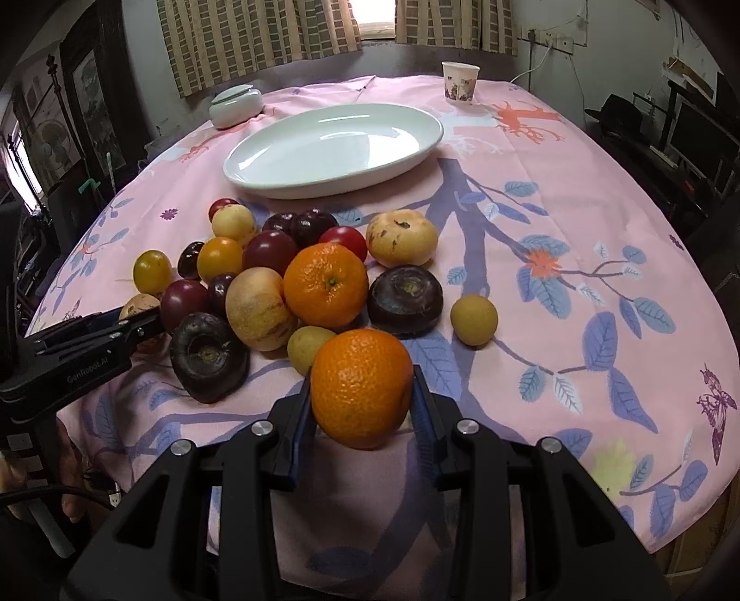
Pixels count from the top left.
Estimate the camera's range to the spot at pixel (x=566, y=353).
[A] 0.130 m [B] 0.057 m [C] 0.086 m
A
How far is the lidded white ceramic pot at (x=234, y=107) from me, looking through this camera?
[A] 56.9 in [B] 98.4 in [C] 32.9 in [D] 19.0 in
D
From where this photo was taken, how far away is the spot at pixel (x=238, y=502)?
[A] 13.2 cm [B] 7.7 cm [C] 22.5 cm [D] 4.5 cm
D
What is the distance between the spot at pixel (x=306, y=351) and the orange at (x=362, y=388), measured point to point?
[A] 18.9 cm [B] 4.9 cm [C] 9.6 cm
B
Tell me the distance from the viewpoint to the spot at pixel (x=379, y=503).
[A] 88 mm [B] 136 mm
A
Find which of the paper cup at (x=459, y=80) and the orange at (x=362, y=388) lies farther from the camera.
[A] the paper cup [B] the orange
A
